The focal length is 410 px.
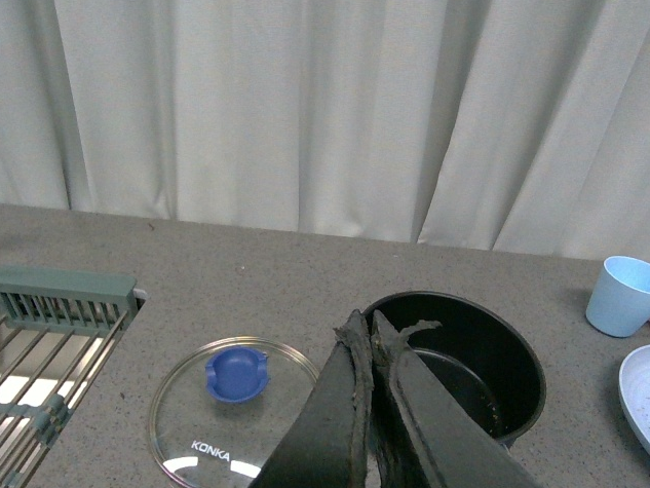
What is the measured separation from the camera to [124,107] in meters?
0.586

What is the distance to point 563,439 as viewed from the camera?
15.59 inches

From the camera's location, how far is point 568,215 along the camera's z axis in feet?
2.075

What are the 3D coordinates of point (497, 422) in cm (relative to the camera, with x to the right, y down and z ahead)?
(17.0, 17.6, 39.9)

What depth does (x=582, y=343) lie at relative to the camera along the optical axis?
20.25 inches

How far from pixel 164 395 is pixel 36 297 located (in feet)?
0.931

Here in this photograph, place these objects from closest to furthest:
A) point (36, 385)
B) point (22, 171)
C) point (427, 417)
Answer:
1. point (427, 417)
2. point (36, 385)
3. point (22, 171)

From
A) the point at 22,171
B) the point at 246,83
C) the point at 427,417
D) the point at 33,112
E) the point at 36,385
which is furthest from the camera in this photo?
the point at 22,171

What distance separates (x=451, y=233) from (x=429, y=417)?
633 millimetres

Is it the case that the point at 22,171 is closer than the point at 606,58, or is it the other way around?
the point at 606,58

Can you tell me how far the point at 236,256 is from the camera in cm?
61.5

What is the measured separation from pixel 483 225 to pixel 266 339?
40.5 centimetres

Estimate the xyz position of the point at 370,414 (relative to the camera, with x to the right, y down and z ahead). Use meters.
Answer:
(0.009, 0.033, 0.079)

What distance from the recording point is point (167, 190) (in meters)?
0.676

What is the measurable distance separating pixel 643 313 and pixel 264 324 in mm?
461

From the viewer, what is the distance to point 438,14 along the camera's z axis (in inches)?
19.46

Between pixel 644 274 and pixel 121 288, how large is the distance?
681 mm

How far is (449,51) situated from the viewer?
0.534 metres

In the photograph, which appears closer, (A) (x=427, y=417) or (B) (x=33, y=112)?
(A) (x=427, y=417)

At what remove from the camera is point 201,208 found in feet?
2.225

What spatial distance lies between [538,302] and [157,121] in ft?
2.021

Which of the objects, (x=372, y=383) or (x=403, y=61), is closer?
(x=372, y=383)

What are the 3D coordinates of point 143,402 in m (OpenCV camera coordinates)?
(-0.180, 0.156, 0.399)
